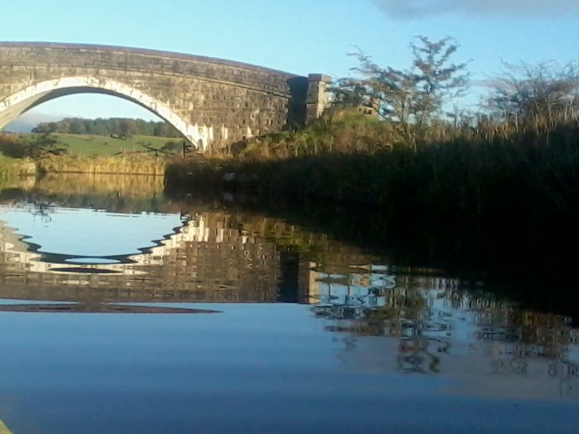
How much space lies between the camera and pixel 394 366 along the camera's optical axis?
4.32m

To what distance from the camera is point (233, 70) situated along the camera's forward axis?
32.9m

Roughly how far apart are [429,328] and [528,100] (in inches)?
504

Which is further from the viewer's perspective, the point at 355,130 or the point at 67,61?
the point at 67,61

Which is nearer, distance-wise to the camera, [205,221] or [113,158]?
[205,221]

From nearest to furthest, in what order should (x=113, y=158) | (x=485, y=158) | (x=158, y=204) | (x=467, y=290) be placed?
(x=467, y=290), (x=485, y=158), (x=158, y=204), (x=113, y=158)

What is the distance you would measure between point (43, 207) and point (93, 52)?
17487 millimetres

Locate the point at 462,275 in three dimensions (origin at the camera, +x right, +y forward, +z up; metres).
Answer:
(1.31, 7.81, -0.44)

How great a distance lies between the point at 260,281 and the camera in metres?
7.03

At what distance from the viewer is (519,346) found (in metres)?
4.88

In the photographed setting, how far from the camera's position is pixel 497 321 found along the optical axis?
18.5ft

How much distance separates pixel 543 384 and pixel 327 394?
0.90 metres

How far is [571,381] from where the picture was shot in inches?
163

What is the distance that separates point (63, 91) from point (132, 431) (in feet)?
104

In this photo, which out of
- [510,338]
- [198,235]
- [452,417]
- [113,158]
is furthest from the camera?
[113,158]

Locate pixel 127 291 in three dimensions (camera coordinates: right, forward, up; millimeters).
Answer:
(-1031, 6376, -473)

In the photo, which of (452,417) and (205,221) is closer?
(452,417)

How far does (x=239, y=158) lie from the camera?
24658 millimetres

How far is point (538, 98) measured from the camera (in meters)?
17.2

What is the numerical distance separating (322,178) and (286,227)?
255 inches

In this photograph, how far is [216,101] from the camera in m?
33.2

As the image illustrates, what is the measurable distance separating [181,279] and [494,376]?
130 inches

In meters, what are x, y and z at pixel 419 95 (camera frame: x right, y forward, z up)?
(3.34, 26.25, 3.13)
